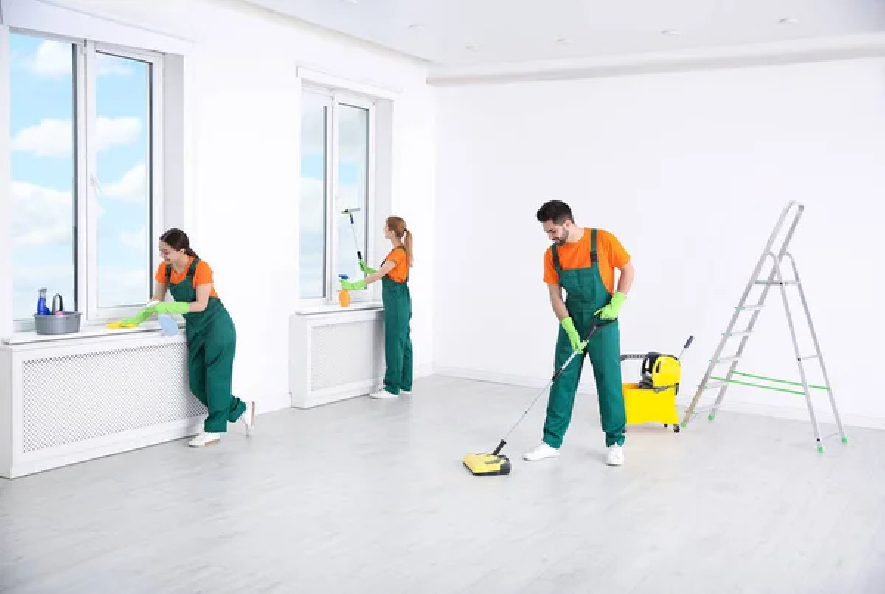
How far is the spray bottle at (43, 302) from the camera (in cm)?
491.8
